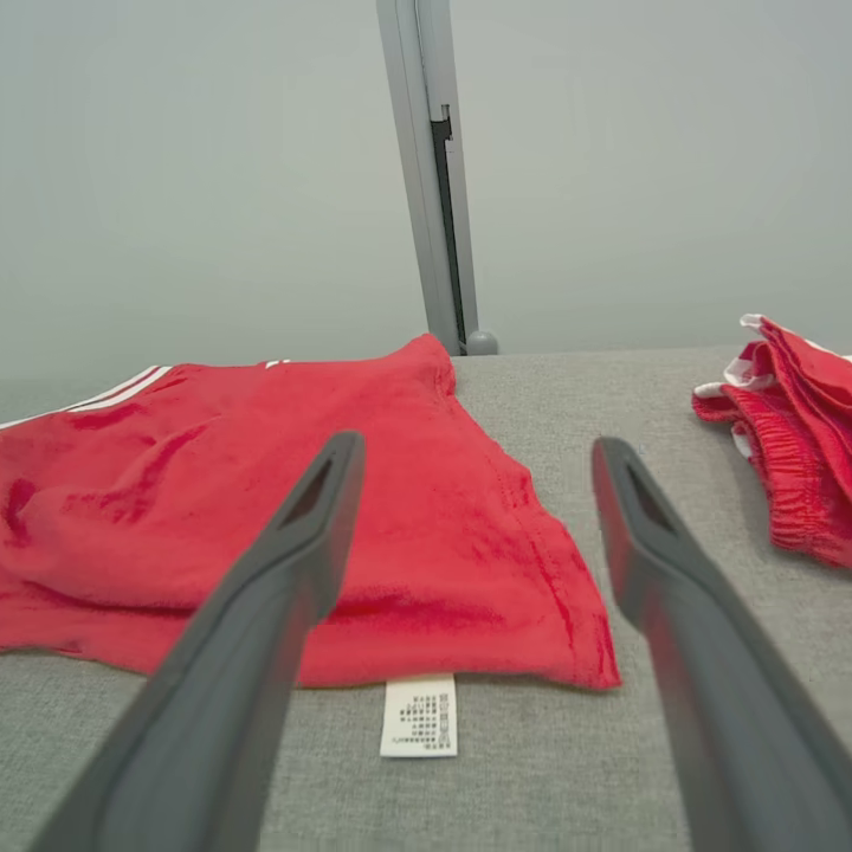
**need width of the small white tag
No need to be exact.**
About 25mm

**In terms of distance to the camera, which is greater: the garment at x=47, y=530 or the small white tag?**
The garment

